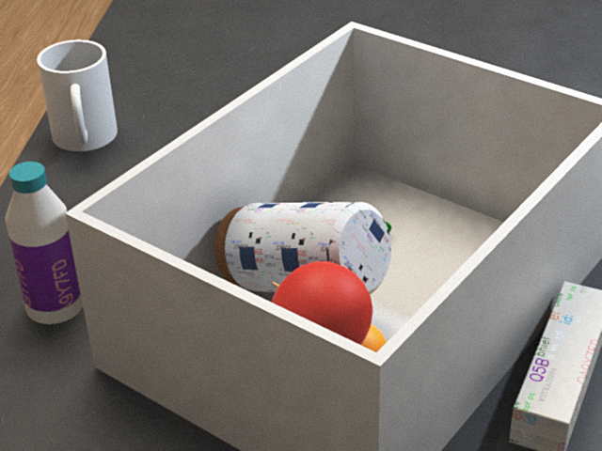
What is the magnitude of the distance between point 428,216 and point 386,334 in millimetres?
186

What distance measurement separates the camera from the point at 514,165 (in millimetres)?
1094

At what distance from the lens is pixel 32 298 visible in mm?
1023

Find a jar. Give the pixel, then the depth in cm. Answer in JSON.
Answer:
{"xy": [299, 240], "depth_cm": 95.7}

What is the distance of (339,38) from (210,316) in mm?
392

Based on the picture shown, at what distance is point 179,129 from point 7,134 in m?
1.616

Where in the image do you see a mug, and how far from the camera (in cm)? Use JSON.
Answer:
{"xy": [78, 95], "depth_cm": 120.5}

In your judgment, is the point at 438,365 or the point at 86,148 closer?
the point at 438,365

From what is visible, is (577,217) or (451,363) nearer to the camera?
(451,363)

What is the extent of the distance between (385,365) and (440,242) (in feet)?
1.260

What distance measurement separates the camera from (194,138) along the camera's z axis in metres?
0.977

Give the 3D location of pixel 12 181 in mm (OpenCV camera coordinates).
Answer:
(-248, -38, 961)

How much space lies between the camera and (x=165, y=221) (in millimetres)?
985

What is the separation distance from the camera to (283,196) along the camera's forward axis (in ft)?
3.721

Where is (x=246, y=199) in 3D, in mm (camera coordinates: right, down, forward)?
(-52, -25, 1080)

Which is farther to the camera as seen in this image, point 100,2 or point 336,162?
point 100,2

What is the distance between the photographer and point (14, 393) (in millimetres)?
968

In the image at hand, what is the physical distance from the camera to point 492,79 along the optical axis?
3.469 ft

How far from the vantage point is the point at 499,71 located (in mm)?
1050
